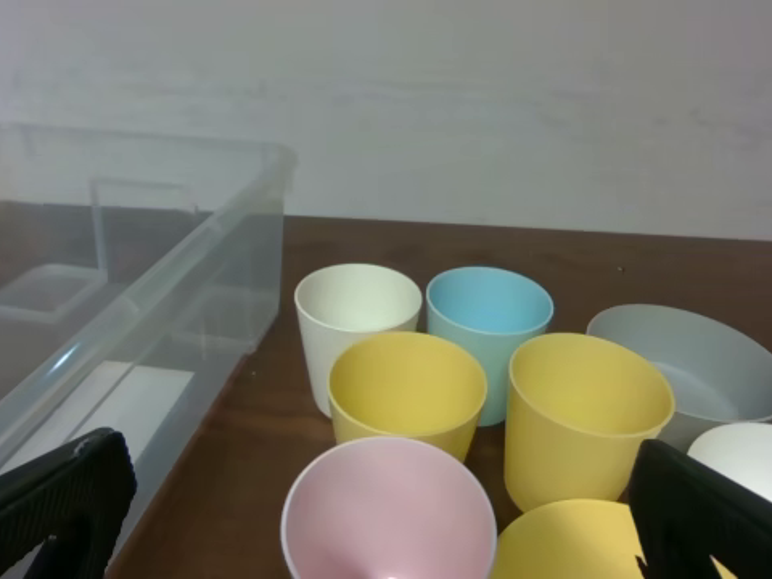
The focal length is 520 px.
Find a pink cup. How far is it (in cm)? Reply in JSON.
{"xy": [386, 515], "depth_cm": 23.0}
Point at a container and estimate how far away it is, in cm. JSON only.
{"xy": [73, 248], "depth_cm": 46.8}
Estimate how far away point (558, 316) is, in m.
0.450
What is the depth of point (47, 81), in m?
0.556
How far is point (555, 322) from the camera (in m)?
0.443
